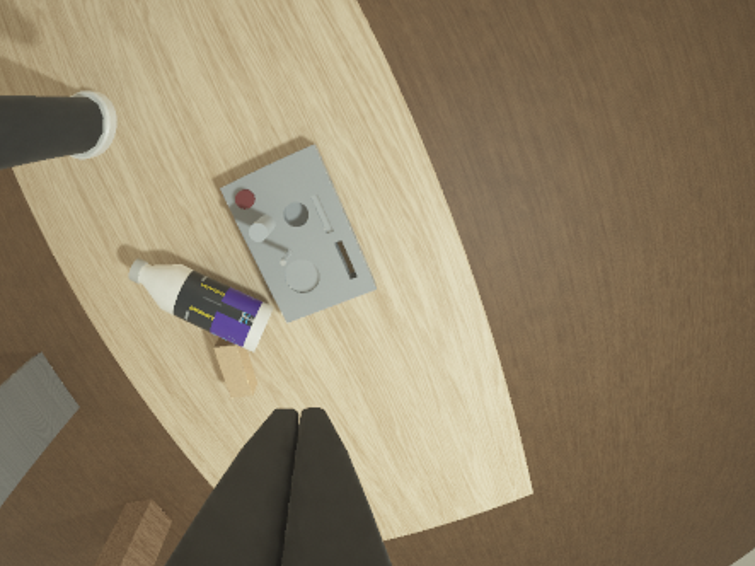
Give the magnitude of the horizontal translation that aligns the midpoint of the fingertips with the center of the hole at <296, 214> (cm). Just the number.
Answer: 6.0
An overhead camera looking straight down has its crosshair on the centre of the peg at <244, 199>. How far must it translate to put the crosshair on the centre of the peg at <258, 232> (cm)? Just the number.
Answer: 3.8
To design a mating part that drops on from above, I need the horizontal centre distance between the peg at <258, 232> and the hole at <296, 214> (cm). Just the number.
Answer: 3.7
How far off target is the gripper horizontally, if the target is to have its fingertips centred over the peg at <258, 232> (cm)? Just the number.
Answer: 9.7
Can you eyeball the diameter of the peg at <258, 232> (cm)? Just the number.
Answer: 2.1
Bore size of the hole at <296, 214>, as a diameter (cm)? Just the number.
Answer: 2.9
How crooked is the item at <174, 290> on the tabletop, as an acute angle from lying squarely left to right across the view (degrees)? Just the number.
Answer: 27
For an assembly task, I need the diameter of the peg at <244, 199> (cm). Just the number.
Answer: 2.2
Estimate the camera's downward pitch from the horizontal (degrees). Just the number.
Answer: 69
